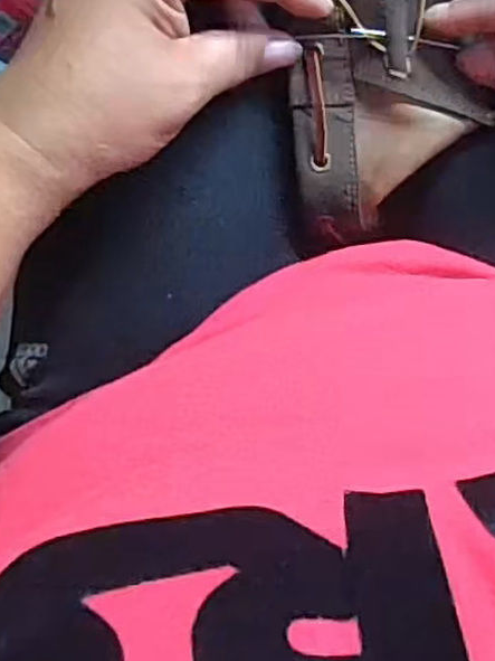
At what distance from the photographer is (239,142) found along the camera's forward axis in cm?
31.5

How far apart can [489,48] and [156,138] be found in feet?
0.450

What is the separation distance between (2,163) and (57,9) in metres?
0.056

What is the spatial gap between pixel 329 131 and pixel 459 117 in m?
0.055

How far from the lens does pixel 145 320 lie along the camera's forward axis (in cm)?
31.9

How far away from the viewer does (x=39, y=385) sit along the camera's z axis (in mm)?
343

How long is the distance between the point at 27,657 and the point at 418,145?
0.229 meters

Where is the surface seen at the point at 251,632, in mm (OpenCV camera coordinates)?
(2, 56, 155)

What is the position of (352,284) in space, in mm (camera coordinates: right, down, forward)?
(41, -18, 295)

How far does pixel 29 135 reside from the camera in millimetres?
258

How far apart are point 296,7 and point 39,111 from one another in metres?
0.104

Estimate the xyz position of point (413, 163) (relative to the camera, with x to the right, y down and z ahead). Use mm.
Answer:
(69, -69, 309)

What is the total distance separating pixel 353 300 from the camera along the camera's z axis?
28.3 cm

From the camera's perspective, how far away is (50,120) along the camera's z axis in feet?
0.847

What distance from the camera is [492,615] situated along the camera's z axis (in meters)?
0.153

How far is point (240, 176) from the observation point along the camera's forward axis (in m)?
0.318

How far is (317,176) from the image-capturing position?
1.020 feet
